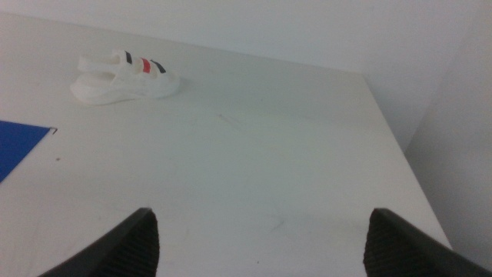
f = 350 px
> Tell me the horizontal and vertical moves to align the end effector with the shoe.
left: 5.9 inches, then up: 0.0 inches
> Robot self-check: advance 20 inches in gripper direction; still short of the shoe? Return a boolean.
false
